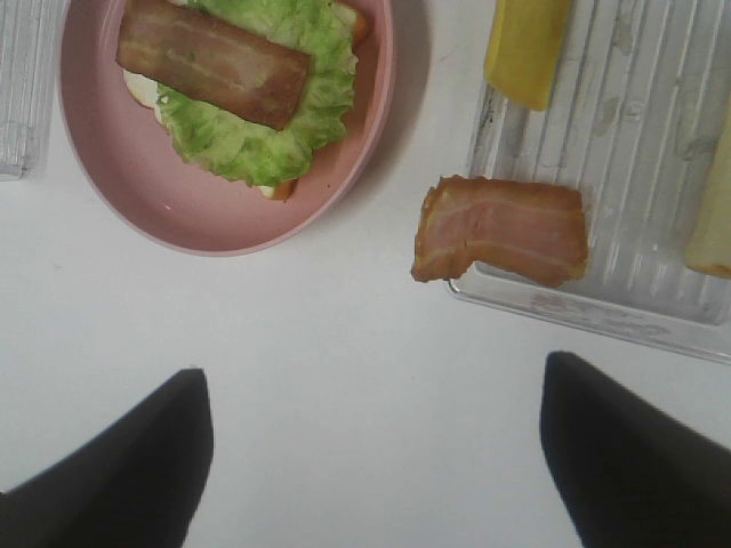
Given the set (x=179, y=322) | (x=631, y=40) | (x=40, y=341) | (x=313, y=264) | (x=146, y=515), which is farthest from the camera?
(x=40, y=341)

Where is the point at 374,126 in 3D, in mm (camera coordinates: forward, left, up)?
(284, -4, 63)

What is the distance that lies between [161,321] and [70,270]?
3.05 inches

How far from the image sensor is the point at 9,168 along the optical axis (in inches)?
15.52

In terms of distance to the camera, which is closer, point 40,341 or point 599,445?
point 599,445

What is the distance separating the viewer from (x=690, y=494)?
0.069m

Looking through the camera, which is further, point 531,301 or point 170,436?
point 531,301

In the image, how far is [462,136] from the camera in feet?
1.006

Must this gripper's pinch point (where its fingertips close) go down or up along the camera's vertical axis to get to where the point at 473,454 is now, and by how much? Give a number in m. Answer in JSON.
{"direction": "down", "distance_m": 0.080}

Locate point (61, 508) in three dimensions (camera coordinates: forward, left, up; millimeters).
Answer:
(69, 36, -31)

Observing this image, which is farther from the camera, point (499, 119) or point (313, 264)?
point (313, 264)

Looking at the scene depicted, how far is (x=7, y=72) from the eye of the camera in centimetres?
39.0

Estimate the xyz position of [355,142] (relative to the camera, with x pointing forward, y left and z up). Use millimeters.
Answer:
(308, 5, 60)

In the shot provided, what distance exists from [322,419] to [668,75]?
0.260m

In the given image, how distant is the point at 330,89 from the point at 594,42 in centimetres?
13.4

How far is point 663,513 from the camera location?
0.247ft

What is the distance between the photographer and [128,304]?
0.377 meters

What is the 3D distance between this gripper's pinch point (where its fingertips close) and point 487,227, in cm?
16.8

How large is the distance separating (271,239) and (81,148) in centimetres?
12.8

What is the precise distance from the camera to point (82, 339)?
0.390 metres

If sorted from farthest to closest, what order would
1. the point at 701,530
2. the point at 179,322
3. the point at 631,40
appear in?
the point at 179,322, the point at 631,40, the point at 701,530

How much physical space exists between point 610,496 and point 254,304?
0.281m

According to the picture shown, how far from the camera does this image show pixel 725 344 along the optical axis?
276 mm

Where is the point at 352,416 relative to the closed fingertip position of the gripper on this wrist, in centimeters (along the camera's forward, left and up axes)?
(21.5, 0.8, -6.4)

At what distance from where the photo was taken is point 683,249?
0.277 metres

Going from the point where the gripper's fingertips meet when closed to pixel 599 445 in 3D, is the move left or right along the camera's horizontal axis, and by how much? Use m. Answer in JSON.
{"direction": "right", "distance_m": 0.038}

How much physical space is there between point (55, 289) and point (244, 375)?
152mm
